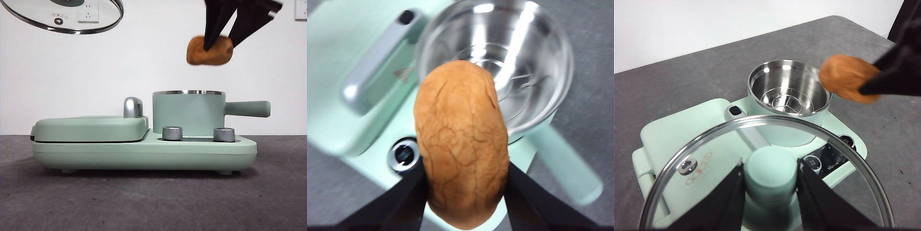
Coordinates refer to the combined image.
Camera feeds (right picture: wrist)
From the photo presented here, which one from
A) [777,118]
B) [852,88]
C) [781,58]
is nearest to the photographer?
[777,118]

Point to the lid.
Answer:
(705, 149)

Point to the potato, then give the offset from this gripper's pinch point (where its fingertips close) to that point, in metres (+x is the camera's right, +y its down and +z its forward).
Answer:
(847, 77), offset (0.085, -0.073, 0.121)

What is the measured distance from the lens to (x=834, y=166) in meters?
0.381

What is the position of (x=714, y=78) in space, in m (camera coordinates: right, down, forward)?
(-0.161, -0.104, 0.615)

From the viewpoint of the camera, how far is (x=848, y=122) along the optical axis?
21.41 inches

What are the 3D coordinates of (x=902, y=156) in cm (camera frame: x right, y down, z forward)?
(29.1, 9.1, 48.5)

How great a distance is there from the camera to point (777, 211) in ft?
0.356

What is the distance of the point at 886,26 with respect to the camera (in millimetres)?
1350

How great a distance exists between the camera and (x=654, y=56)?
2.089 ft

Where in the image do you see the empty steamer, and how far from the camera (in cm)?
[789,94], 47.0 cm

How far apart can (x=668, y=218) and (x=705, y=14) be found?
0.567 meters

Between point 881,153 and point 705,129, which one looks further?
point 881,153

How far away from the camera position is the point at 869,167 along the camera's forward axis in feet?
0.518

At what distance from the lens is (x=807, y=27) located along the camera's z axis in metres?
0.882

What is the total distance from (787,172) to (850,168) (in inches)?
12.53

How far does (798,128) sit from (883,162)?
361 mm

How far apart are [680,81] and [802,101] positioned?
0.346m

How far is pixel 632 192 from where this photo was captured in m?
0.384

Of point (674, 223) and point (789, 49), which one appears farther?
point (789, 49)
